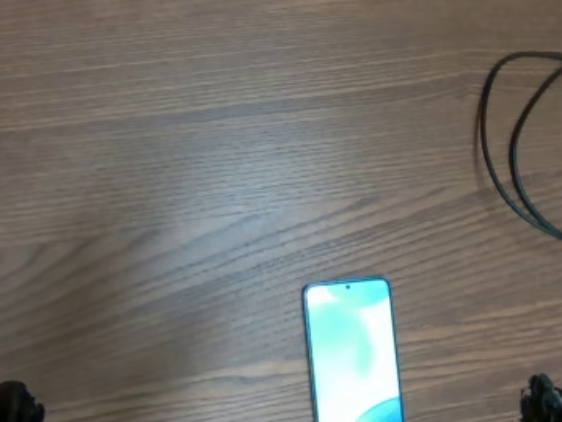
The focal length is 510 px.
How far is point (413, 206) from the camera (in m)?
0.454
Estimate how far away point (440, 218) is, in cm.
45.8
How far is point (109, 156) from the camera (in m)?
0.403
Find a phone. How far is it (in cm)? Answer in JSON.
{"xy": [347, 305], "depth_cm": 42.4}
